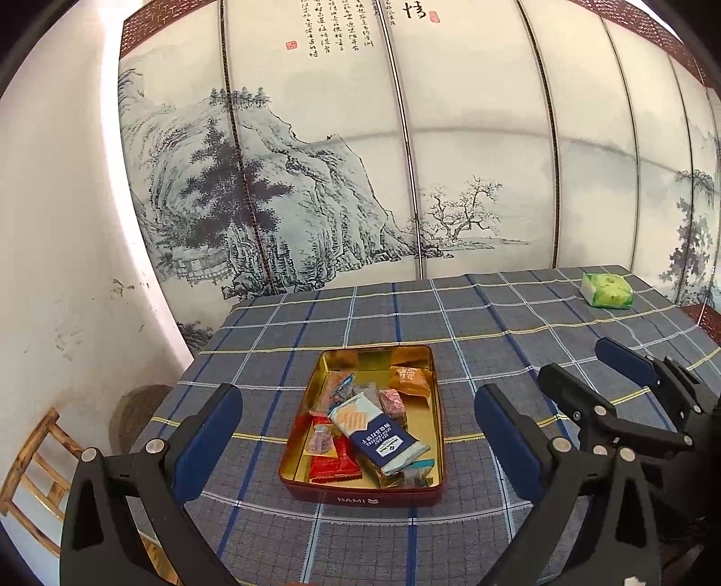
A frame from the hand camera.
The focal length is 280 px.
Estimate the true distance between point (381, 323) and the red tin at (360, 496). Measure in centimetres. roughly 39.4 cm
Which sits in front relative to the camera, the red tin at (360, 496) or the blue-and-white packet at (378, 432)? The red tin is nearer.
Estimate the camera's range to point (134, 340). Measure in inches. About 32.4 in from the camera.
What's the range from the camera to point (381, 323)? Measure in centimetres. Around 59.3 cm.
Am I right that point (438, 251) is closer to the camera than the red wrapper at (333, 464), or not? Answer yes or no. No.
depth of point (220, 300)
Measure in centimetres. 94.1 cm, roughly.
